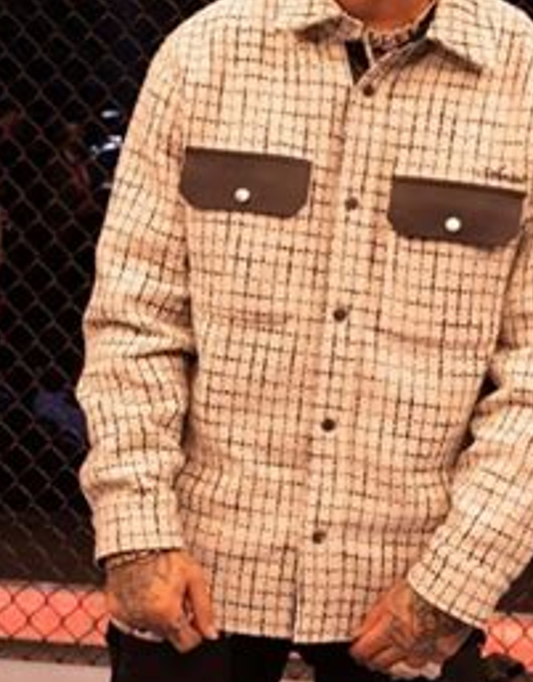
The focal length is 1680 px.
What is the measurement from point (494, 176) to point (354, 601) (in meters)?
0.44

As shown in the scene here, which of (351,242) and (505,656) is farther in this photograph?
(505,656)

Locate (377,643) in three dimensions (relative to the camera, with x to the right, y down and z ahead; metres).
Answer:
(0.11, 0.29, 1.62)

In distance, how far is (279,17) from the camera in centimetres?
164

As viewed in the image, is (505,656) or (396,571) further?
(505,656)

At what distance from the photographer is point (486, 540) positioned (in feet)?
5.20

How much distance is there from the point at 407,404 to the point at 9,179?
4.07 metres

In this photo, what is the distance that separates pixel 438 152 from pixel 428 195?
42 mm

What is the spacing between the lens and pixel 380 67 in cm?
162

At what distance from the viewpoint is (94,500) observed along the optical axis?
1.68m

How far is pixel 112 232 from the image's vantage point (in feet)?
5.57

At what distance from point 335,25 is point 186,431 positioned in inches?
17.0

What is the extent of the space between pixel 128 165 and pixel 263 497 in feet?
1.17

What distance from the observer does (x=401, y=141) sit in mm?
1607

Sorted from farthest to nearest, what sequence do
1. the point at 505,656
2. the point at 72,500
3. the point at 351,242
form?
the point at 72,500 → the point at 505,656 → the point at 351,242

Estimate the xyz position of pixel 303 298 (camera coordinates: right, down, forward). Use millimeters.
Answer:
(36, -41, 1634)

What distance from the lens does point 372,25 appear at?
1647 millimetres

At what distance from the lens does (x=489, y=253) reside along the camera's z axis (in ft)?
5.26

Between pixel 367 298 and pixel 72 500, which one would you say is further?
pixel 72 500

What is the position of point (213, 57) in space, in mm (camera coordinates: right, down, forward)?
(-51, -272, 1647)

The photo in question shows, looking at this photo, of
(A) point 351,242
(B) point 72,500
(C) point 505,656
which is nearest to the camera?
(A) point 351,242

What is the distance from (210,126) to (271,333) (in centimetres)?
21

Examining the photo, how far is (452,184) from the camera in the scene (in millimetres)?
1594
